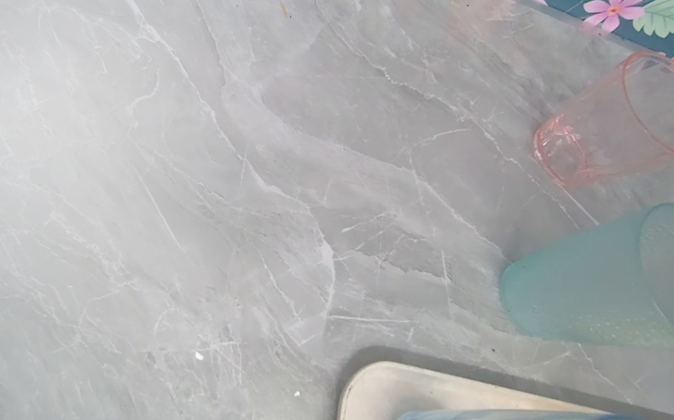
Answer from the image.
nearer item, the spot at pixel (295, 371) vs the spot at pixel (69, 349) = The spot at pixel (69, 349)
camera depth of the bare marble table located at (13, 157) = 246 mm
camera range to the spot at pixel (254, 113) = 328 mm
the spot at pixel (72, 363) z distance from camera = 229 mm
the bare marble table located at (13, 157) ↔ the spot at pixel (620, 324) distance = 395 mm
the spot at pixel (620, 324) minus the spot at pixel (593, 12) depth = -264 mm
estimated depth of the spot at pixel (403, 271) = 340 mm
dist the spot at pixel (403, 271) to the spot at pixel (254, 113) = 166 mm
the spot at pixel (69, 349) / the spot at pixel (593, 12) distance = 627 mm
